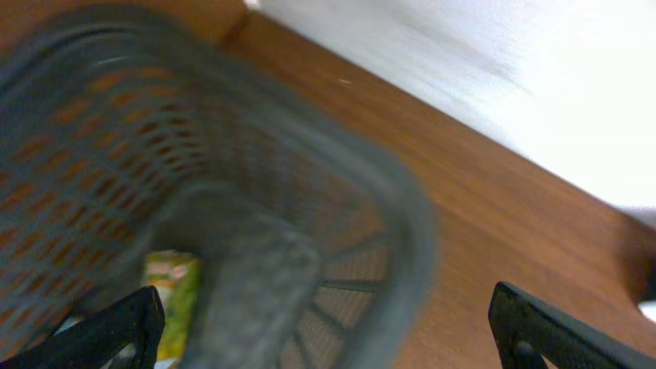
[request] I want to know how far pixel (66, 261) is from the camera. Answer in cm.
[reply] 33.4 centimetres.
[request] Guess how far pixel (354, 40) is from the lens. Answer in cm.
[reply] 53.5 centimetres.
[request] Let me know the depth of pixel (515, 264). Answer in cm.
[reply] 49.5 centimetres.
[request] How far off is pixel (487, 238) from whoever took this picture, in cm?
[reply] 50.4 centimetres.
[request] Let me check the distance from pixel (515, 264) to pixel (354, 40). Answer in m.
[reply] 0.427 metres.
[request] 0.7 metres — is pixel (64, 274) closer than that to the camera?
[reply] Yes.
